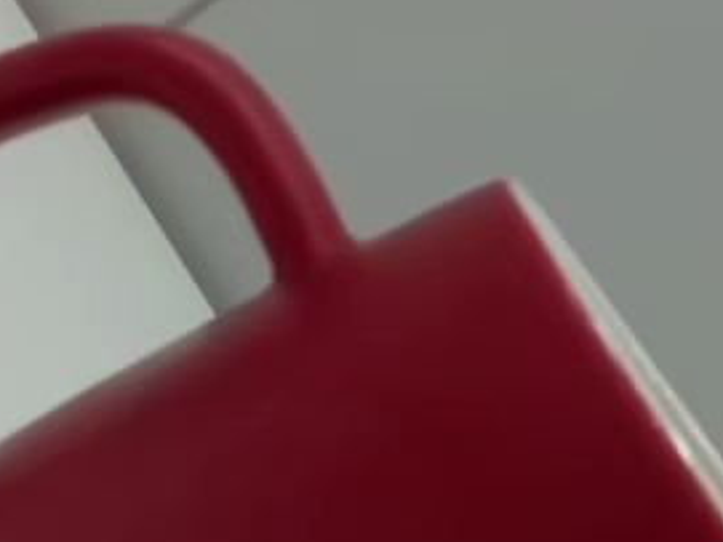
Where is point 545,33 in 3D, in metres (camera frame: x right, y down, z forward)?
(0.050, -0.065, 0.441)

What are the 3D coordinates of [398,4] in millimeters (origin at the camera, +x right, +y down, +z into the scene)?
(10, -74, 451)

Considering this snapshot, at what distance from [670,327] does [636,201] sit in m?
0.035

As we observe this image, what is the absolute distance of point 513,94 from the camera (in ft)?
1.456

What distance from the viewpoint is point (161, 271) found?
0.431 meters

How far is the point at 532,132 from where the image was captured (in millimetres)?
443

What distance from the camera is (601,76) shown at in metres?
0.437

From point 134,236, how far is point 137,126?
4.9 centimetres

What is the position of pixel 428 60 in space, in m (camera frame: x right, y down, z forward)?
(0.019, -0.058, 0.450)

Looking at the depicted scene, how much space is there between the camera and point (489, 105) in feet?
1.463

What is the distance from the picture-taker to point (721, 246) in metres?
0.425

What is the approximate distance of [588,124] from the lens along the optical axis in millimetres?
438

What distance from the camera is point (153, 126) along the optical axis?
1.521 ft

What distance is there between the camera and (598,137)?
43.7cm
